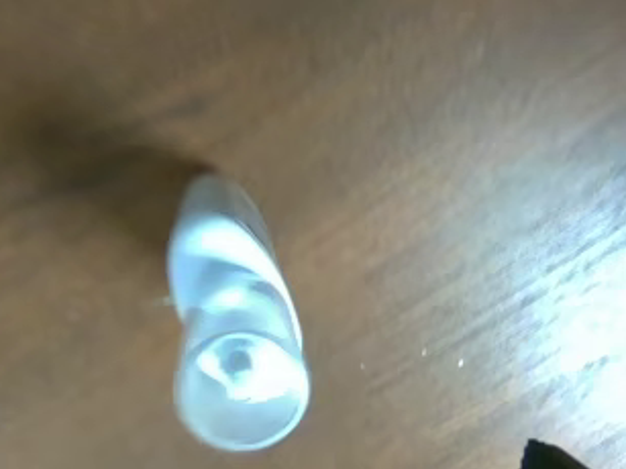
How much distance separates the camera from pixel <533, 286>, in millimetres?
308

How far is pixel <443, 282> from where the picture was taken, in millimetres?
302

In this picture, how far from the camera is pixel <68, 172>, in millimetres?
267

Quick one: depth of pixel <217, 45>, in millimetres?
264

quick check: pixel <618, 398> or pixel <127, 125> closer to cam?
pixel <127, 125>

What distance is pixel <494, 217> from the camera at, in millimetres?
297

